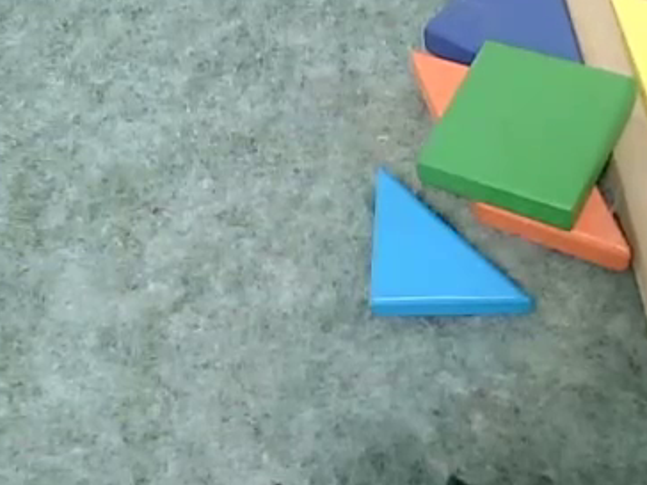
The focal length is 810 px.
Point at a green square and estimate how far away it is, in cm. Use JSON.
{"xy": [528, 123], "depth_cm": 16.3}
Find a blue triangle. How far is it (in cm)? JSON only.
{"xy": [427, 258], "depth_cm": 16.3}
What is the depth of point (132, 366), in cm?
16.6
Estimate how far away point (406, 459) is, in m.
0.15
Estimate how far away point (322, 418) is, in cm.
15.7
